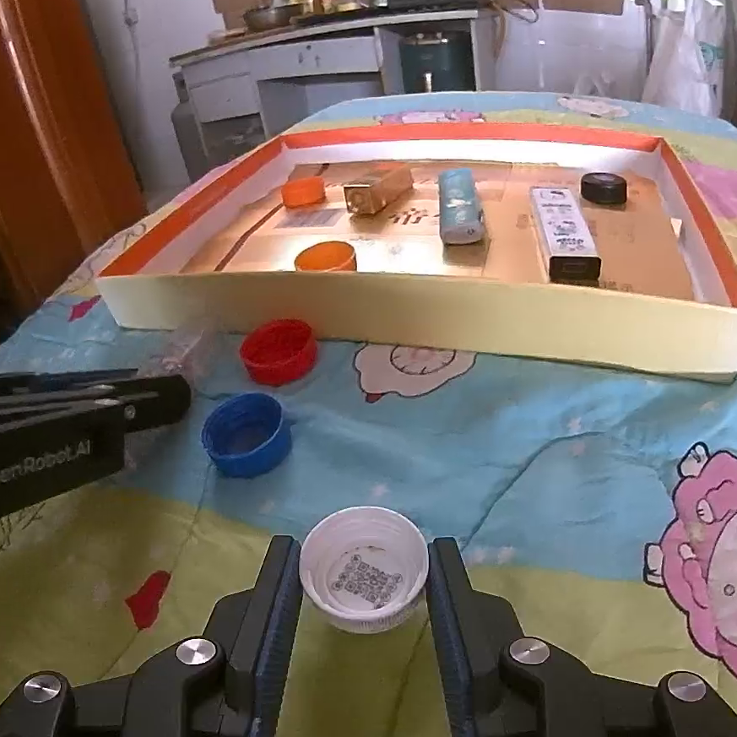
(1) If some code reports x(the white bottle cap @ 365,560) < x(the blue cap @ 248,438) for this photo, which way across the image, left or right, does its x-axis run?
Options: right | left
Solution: left
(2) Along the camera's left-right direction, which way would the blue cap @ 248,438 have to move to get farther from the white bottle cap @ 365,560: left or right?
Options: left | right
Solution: left
